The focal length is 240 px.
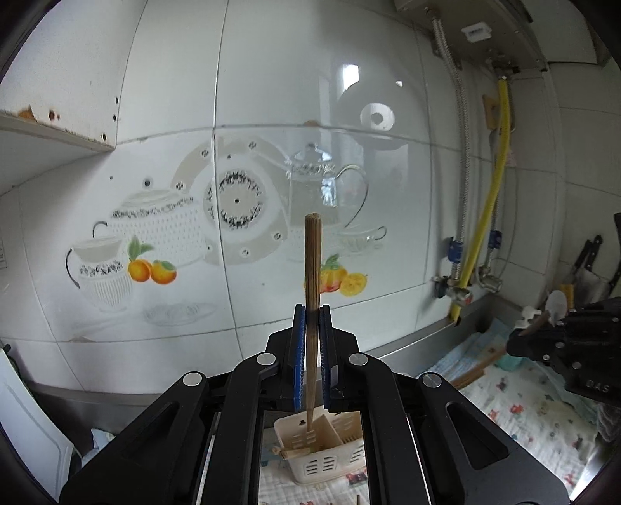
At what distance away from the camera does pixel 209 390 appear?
6.6 cm

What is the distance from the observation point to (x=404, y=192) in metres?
0.341

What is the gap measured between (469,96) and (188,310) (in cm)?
64.8

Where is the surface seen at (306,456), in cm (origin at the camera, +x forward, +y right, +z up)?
(18.7, -0.7, -22.1)

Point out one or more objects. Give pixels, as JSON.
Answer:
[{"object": "white caddy", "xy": [322, 447]}]

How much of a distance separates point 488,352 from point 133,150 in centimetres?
80.6

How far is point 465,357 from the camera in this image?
0.467 m

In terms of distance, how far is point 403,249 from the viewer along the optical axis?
367 millimetres

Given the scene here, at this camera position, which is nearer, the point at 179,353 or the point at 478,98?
the point at 179,353

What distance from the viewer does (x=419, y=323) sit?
44.0 centimetres

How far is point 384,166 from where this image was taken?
0.316 m

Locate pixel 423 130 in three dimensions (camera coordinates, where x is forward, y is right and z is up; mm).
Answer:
(327, 181, 198)

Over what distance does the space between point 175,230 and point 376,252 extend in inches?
10.78

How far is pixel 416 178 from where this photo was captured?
13.51 inches

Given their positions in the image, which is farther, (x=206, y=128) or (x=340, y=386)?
(x=206, y=128)

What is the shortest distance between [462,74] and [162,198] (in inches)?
23.57

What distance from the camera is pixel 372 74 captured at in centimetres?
27.2

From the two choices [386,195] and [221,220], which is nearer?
[221,220]
